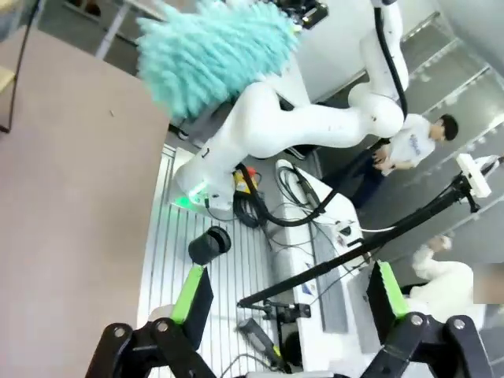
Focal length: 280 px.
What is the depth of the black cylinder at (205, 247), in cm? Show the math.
True size: about 10.6 cm
Edges: (191, 257), (227, 233)
Size in the image = sqrt((227 - 191)^2 + (257 - 233)^2) = 43 px
Distance = focal length * true size / size in the image = 280 * 10.6 / 43 = 69.0 cm
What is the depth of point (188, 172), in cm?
72.7
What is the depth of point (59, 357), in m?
0.325
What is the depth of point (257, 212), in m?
0.929
